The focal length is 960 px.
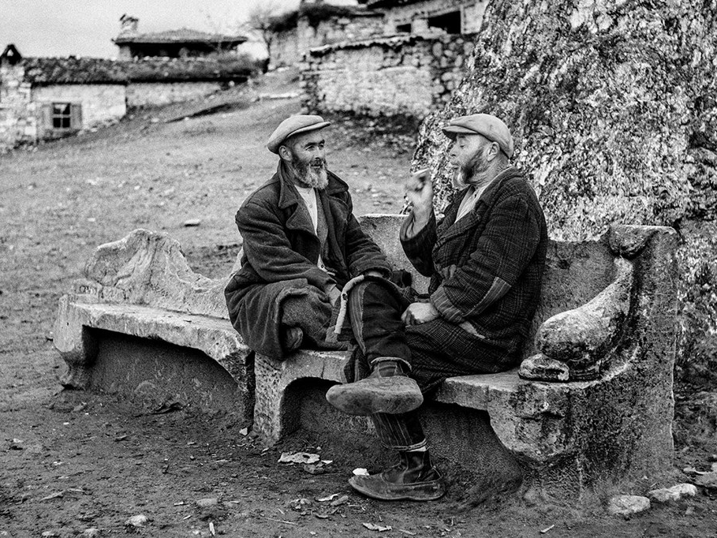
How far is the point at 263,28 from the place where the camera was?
31.3m

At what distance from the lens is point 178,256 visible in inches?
245

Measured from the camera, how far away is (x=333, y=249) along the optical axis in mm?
5108

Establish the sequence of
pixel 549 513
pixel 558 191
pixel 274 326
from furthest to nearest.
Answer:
pixel 558 191, pixel 274 326, pixel 549 513

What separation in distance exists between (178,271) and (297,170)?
1515mm

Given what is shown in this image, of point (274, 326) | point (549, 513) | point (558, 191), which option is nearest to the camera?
point (549, 513)

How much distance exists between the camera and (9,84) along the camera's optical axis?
2505 centimetres

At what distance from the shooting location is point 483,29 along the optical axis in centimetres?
679

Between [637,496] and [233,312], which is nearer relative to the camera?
[637,496]

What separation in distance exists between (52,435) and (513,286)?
296 cm

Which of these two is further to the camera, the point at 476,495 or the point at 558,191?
the point at 558,191

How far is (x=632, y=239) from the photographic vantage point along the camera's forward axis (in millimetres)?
3921

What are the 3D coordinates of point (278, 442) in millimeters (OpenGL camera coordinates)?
(-419, -901, -4988)

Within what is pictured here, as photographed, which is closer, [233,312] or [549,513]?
[549,513]

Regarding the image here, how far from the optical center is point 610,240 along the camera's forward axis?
158 inches

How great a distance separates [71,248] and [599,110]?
830 centimetres

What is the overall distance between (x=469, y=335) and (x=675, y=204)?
2.02 metres

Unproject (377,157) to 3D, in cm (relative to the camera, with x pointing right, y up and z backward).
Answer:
(30, 180, -1545)

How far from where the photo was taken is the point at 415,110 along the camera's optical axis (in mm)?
16963

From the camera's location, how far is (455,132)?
4250mm

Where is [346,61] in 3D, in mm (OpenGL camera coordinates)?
(-218, 3817, -17686)

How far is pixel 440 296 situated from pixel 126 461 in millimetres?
1939

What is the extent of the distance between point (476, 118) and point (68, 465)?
2.69 meters
